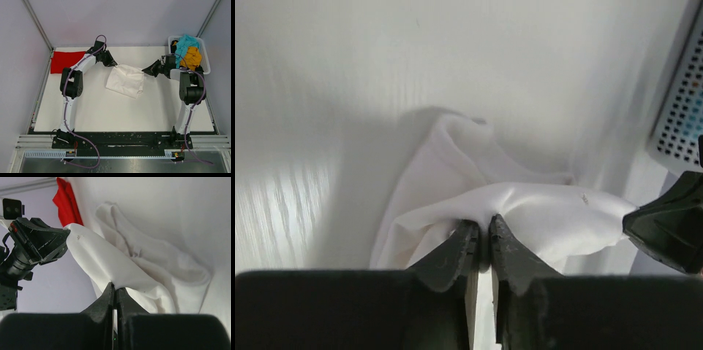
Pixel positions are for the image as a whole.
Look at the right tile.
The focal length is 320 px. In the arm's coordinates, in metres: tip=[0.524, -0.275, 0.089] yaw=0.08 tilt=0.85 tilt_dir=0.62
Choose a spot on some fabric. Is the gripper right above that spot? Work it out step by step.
Fabric: at (542, 212)
Going straight down, the gripper lands at: (408, 172)
Offset right in the image ≈ 0.047 m
Offset up in the image ≈ -0.018 m
Image right, in the arm's axes = (cos(yaw), sin(yaw)) = (cos(0.08), sin(0.08)) = (0.997, 0.080)
Image up, in the arm's axes = (-sin(yaw), cos(yaw)) = (-0.080, 0.997)
Move = offset right × image right + offset up × image up = 0.047 × (0.997, 0.080) + (-0.018) × (-0.080, 0.997) = (0.048, -0.014) m
Target = tip + move = (0.524, -0.275) + (0.048, -0.014) = (0.572, -0.289) m
Length of the move = √(0.048² + (-0.014)²) = 0.050 m
Lined up (within 0.02 m)? 0.050 ≥ 0.02, so no
